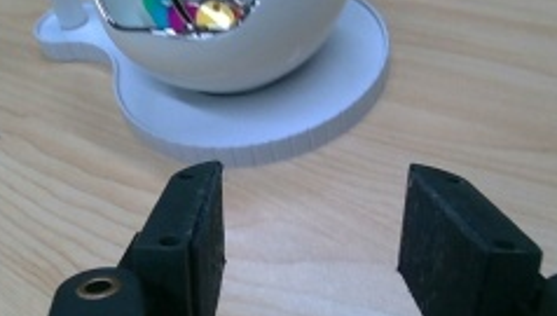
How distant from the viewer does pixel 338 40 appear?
12.07 inches

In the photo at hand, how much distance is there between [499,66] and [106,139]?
230mm

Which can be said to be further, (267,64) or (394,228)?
(267,64)

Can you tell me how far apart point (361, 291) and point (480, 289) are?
0.465 feet

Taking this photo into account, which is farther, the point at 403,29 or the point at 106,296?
the point at 403,29

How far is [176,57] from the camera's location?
241mm

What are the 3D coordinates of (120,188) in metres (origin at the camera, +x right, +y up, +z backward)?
(-0.084, -0.016, -0.270)

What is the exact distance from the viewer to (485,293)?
0.075m

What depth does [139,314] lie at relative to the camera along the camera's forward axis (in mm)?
64

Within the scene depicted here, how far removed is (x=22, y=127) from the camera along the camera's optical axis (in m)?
0.318

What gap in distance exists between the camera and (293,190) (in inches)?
9.93

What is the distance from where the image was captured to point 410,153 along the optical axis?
0.259 meters

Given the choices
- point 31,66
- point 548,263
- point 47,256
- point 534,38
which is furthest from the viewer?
point 31,66

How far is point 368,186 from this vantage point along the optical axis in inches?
9.78

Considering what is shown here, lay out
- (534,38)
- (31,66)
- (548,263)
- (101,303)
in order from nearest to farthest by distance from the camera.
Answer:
(101,303)
(548,263)
(534,38)
(31,66)

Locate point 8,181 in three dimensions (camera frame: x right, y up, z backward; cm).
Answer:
(-15.4, -1.3, -28.7)

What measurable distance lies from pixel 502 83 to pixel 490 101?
1.7cm

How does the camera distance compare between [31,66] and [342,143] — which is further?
[31,66]

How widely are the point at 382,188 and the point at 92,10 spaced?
26.3 centimetres

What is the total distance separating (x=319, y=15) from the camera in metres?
0.247

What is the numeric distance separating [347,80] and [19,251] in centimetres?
19.2

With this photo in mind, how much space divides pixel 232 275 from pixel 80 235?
0.276 feet

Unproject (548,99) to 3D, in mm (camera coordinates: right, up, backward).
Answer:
(143, 31, -271)
